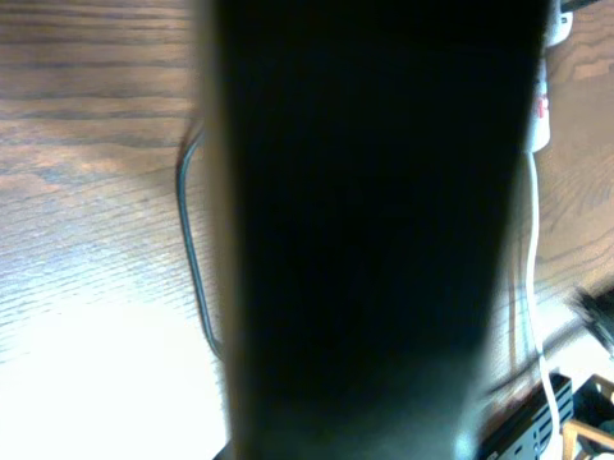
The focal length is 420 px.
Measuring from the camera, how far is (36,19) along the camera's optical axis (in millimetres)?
220

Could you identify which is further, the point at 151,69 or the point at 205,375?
the point at 205,375

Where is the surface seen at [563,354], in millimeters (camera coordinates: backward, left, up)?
(-554, -357, -173)

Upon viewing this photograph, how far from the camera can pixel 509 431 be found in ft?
1.550

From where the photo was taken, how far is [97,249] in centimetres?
24.7

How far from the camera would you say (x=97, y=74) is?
9.32 inches

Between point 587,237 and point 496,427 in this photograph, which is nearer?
point 496,427

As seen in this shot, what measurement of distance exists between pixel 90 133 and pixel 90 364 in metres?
0.135

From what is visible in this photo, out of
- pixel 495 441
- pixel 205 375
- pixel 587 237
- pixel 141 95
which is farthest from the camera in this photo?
pixel 587 237

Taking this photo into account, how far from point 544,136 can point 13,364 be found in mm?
497

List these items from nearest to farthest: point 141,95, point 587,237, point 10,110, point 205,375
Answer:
point 10,110 < point 141,95 < point 205,375 < point 587,237

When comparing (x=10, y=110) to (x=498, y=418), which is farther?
(x=498, y=418)

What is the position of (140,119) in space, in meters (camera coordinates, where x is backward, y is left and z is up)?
(-0.251, 0.098, 0.065)

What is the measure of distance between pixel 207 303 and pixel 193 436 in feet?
0.309

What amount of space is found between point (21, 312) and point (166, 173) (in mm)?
109

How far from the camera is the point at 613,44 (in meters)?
0.552

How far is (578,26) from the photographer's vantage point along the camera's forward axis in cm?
49.9

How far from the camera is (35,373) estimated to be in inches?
9.35

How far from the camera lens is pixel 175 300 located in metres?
0.274

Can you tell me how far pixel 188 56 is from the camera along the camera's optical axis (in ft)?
0.854

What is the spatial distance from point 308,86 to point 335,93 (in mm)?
17

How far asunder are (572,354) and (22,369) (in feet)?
2.093

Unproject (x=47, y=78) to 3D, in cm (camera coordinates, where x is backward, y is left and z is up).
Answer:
(-22.5, 13.6, 8.0)
